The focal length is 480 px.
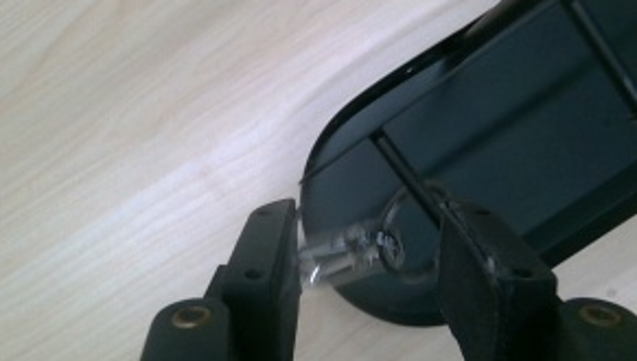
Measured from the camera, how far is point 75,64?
32.0cm

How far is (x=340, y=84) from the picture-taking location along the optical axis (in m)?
0.318

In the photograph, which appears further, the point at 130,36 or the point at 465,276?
the point at 130,36

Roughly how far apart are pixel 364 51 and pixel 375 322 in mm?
180

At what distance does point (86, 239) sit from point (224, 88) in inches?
5.37

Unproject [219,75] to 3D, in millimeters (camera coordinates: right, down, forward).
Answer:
(-65, -69, 319)

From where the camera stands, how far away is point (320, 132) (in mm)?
318

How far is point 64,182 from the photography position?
1.042ft

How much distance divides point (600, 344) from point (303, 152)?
26.4cm

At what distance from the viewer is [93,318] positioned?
0.314 metres

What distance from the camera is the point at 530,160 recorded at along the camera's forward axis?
31.1 centimetres

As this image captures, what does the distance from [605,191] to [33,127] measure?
38.2 centimetres

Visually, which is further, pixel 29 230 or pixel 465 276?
pixel 29 230

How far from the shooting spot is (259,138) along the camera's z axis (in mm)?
317

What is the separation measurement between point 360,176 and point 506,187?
0.319ft

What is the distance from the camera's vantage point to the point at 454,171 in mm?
312

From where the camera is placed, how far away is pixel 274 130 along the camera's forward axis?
0.318 meters

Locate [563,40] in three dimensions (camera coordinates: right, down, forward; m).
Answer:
(0.160, -0.091, 0.312)

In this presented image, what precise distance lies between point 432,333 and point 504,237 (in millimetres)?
248

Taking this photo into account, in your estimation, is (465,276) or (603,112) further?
(603,112)

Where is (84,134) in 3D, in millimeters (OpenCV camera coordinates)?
(-155, -30, 318)
